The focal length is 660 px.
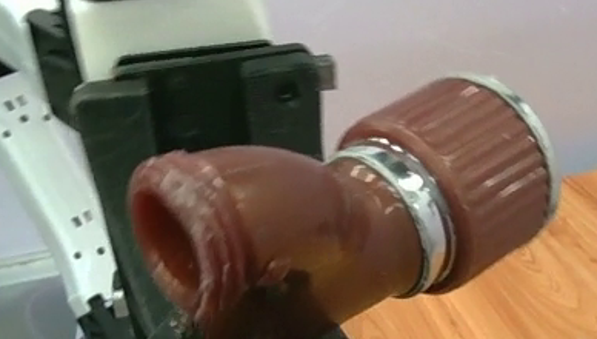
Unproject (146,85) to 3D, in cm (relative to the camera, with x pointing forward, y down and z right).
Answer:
(19.0, -2.3, -4.3)

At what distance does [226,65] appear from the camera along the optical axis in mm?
197

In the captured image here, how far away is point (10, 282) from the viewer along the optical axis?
2.648 feet

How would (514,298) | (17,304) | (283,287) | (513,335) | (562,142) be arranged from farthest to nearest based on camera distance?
(562,142) > (17,304) > (514,298) > (513,335) > (283,287)

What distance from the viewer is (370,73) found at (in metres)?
0.818

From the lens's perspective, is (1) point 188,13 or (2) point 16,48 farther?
(2) point 16,48

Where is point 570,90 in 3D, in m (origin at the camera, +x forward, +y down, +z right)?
(0.886, -0.102, 0.356)

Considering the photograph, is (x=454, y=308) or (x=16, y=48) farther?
(x=454, y=308)

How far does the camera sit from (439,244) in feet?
0.377

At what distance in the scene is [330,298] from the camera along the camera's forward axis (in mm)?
111

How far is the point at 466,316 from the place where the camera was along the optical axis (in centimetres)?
68.3

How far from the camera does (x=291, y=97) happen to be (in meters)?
0.196

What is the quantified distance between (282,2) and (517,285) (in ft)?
1.335

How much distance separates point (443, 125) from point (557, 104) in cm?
83.5

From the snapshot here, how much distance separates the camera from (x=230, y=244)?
0.311ft

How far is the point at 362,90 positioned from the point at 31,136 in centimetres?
42.7

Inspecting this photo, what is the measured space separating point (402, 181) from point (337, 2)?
683 millimetres

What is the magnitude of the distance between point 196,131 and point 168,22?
0.033m

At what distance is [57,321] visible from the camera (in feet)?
2.411

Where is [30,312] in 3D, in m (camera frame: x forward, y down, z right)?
(0.750, 0.166, -0.313)

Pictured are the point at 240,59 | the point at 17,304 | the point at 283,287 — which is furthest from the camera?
the point at 17,304

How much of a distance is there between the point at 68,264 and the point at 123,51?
0.352 metres

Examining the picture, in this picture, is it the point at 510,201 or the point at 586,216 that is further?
the point at 586,216
